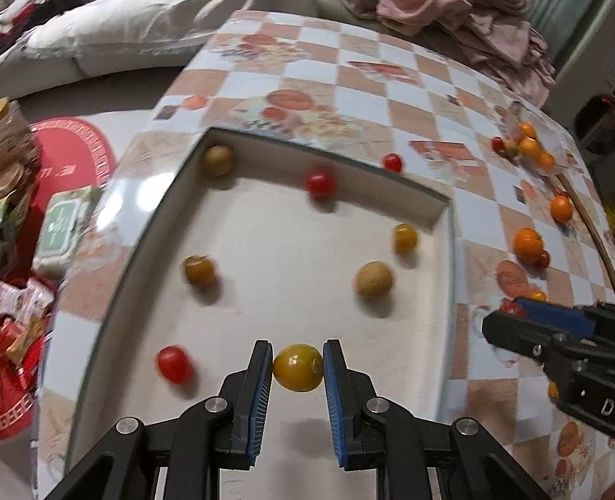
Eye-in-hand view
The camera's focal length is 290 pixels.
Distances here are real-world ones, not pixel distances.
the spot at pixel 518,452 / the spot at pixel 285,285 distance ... 260 mm
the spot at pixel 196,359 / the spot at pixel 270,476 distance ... 88 mm
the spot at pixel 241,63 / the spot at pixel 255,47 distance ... 55 mm
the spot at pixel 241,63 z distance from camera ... 321 mm
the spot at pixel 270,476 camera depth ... 138 mm
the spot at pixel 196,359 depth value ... 165 mm
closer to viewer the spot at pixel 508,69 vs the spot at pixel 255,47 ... the spot at pixel 255,47
